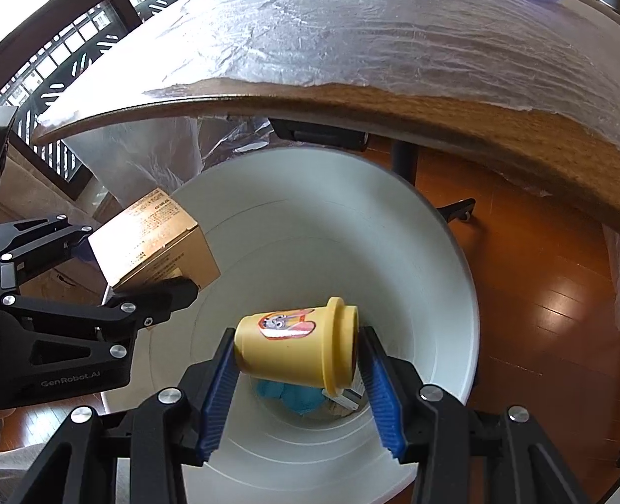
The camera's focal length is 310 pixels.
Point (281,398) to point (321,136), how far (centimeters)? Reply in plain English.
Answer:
The straight-line distance between point (281,398) and point (321,136) is 30.4 cm.
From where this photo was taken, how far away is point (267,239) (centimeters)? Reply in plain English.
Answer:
Point (267,239) sits 29.6 cm from the camera.
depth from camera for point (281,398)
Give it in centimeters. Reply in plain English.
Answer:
From where the picture was taken, point (281,398) is about 35.4 cm away.
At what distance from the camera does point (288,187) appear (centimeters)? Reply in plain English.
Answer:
The camera's distance to point (288,187) comes out to 25.7 cm.
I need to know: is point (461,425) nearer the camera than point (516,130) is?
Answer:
Yep
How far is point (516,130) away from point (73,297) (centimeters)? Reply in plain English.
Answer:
distance from point (516,130) to point (73,297) is roughly 108.3 cm
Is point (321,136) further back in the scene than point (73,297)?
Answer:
Nope
